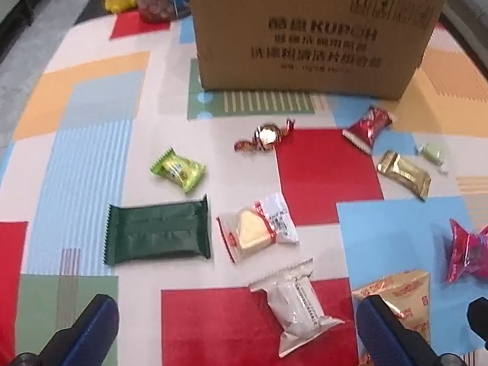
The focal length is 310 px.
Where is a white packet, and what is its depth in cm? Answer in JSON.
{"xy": [294, 313], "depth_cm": 20.1}
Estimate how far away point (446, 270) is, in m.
0.234
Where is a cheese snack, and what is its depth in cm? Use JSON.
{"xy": [256, 230], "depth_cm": 24.4}
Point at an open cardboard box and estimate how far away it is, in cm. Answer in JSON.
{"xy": [312, 36], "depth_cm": 24.7}
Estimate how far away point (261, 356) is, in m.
0.214
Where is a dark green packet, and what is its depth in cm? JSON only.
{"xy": [161, 235], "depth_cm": 24.7}
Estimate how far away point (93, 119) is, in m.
0.317
